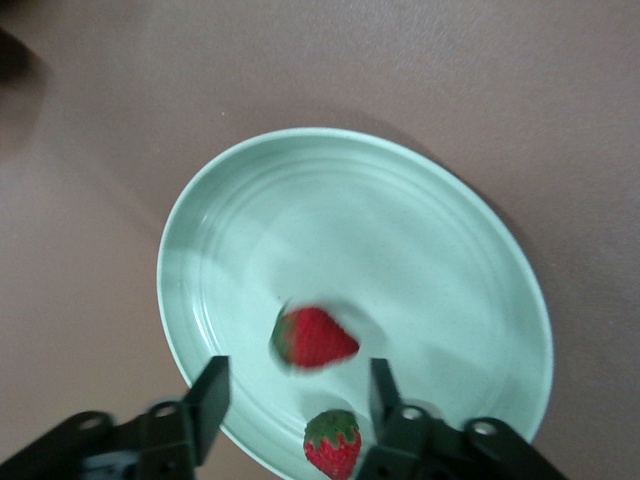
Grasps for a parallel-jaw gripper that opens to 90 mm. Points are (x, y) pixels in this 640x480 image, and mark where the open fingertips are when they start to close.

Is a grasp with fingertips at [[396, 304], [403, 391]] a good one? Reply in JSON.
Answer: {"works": false, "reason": "misses"}

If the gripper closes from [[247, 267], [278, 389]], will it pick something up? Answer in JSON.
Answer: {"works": false, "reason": "misses"}

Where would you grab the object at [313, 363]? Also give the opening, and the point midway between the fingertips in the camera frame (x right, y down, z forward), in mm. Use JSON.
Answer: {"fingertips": [[316, 375], [318, 289]], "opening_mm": 52, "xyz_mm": [-3, 48, 206]}

